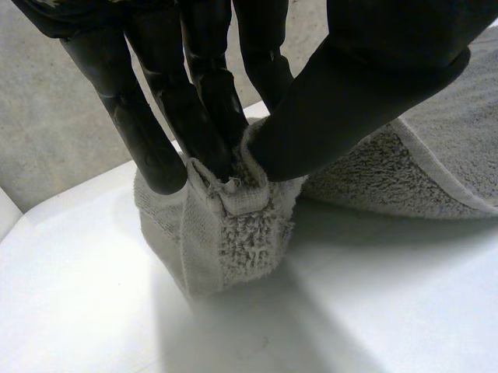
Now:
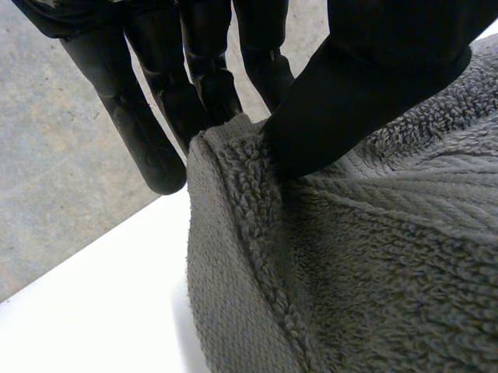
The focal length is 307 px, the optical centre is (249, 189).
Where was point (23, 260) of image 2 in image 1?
[69, 171]
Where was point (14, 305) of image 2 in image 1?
[64, 198]
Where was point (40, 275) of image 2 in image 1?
[79, 183]
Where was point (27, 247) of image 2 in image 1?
[73, 162]
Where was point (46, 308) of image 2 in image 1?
[89, 200]
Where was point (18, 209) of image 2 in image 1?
[70, 134]
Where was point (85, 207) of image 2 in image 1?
[115, 141]
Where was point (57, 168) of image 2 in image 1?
[99, 110]
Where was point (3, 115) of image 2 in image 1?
[68, 66]
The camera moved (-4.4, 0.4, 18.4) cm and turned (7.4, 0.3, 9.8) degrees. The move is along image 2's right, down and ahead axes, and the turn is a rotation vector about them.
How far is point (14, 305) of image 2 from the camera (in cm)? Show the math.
Match in image 1: (64, 198)
Lens distortion: small
With the camera's turn undone = (64, 198) rotated by (-7.4, -0.3, -9.8) degrees = (66, 270)
Disparity in x = 66 - 14 = 52 px
Pixels from centre = 66 - 249 = -183 px
Depth = (focal length * move right - pixels from centre * move ahead) / disparity = (307 * (-4.4) - (-183) * 18.4) / 52 = (-1350.8 - (-3367.2)) / 52 = 2016.4 / 52 = 38.8 cm
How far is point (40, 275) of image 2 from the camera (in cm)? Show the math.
Match in image 1: (79, 183)
Lens distortion: small
With the camera's turn undone = (79, 183) rotated by (-7.4, -0.3, -9.8) degrees = (80, 252)
Disparity in x = 80 - 40 = 40 px
Pixels from centre = 80 - 249 = -169 px
Depth = (focal length * move right - pixels from centre * move ahead) / disparity = (307 * (-4.4) - (-169) * 18.4) / 40 = (-1350.8 - (-3109.6)) / 40 = 1758.8 / 40 = 44.0 cm
